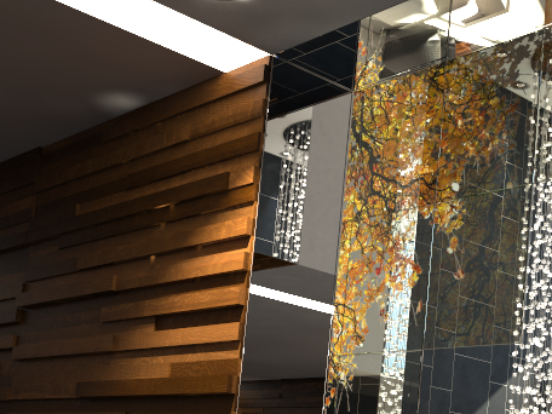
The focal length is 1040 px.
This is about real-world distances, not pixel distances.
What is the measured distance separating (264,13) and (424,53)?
0.44 meters

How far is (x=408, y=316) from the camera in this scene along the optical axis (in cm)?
398

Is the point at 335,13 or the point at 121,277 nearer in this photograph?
the point at 335,13

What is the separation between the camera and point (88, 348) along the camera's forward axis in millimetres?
3266

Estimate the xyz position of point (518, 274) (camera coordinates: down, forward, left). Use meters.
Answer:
(0.23, 3.63, -0.84)

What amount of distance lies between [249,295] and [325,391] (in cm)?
36

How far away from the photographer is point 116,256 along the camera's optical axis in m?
3.27

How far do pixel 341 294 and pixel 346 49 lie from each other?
1650 mm

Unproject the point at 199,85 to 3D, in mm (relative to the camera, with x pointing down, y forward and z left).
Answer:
(-345, 3164, 223)

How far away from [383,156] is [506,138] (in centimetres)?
63

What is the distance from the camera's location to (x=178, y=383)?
283 centimetres

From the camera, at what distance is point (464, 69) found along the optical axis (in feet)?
13.5

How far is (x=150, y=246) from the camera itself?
10.3 feet

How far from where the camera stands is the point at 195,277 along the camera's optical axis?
2.92 metres

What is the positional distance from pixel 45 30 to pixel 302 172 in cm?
78

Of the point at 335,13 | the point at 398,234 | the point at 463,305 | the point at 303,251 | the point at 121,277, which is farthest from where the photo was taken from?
the point at 398,234

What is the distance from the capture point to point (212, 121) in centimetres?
305

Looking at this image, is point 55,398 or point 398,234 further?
point 398,234

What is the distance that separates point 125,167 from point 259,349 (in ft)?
3.03

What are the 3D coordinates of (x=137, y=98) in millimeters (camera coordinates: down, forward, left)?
(-324, 3340, 427)

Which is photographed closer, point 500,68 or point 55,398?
point 55,398

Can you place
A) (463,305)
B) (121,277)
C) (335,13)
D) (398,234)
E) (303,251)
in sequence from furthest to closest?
(398,234), (463,305), (121,277), (303,251), (335,13)

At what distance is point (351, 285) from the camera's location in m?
4.27
